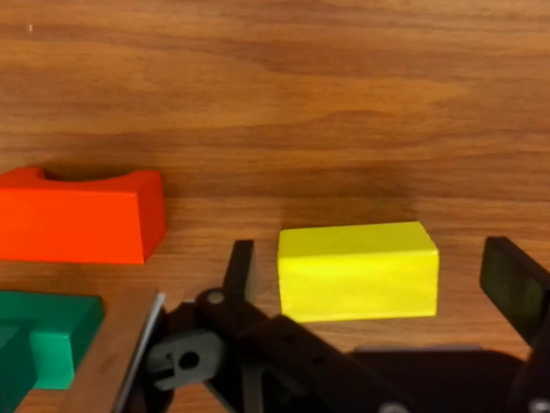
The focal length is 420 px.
Q1. does the orange-red arch block at (61, 226) sit closer to the lens than the spot at pixel (482, 363) does
A1. No

Q2. Give me the direct distance from the orange-red arch block at (61, 226) to the spot at pixel (482, 363).
A2. It's about 14.5 cm.

Q3. State how much farther from the camera the spot at pixel (366, 277) is than the spot at pixel (201, 366).
A3. Estimated 3.8 cm.

Q4. In this picture, how far from the camera is the spot at pixel (462, 200)?
A4. It's about 17.4 cm away.

Q5. Is the spot at pixel (208, 57) in excess of 40 cm from the lens?
A5. No

